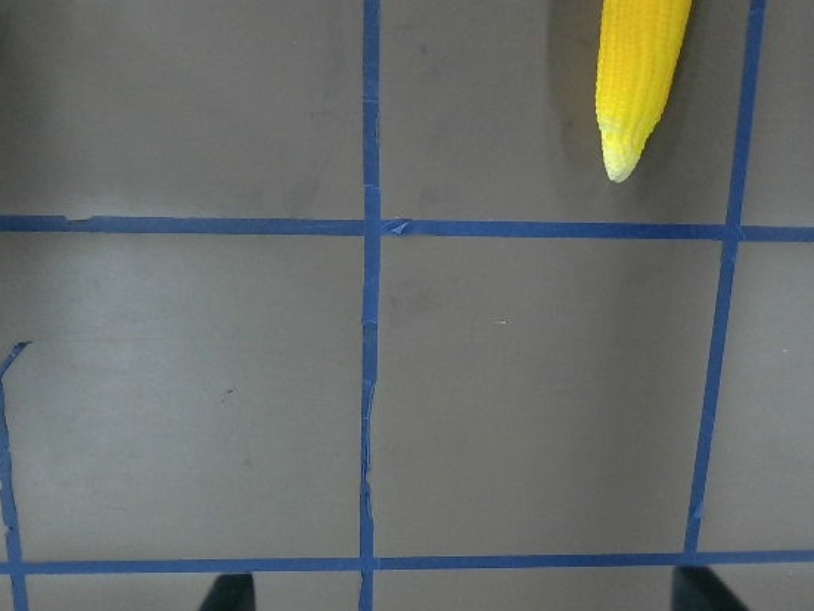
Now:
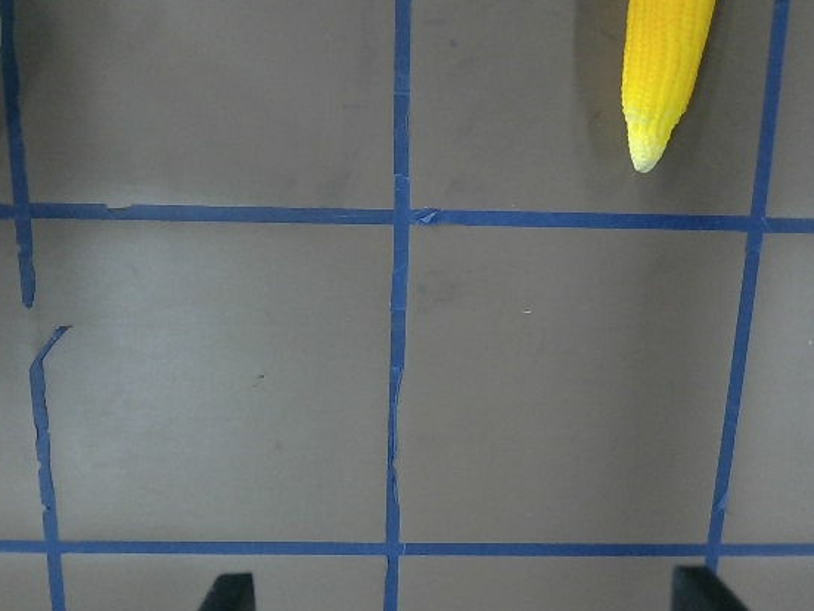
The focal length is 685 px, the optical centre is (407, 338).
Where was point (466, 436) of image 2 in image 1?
[441, 449]
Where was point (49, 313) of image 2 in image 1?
[7, 329]
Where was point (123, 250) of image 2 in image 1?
[83, 263]
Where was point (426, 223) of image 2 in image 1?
[398, 234]
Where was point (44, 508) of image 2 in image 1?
[7, 529]
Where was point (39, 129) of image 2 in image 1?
out of view
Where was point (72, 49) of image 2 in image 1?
[26, 55]
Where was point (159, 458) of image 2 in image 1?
[126, 476]
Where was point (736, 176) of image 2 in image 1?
[711, 184]
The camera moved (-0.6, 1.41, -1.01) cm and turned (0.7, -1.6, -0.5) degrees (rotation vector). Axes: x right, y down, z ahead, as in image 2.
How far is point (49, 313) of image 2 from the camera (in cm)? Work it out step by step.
Match in image 1: (7, 329)
Lens distortion: small
Corrected for the turn = (7, 329) rotated by (-0.7, 1.6, 0.5) degrees = (32, 334)
Shift in y = 334 - 313 = 21 px
Pixels from centre = 334 - 338 = -4 px
Depth = (focal length * move down - pixels from centre * move ahead) / shift = (685 * 1.41 - (-4) * (-1.01)) / 21 = (965.85 - 4.04) / 21 = 961.81 / 21 = 45.8 cm
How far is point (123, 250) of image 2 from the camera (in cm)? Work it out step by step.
Match in image 1: (83, 263)
Lens distortion: small
Corrected for the turn = (83, 263) rotated by (-0.7, 1.6, 0.5) degrees = (107, 270)
Shift in y = 270 - 250 = 20 px
Pixels from centre = 270 - 338 = -68 px
Depth = (focal length * move down - pixels from centre * move ahead) / shift = (685 * 1.41 - (-68) * (-1.01)) / 20 = (965.85 - 68.68) / 20 = 897.17 / 20 = 44.9 cm
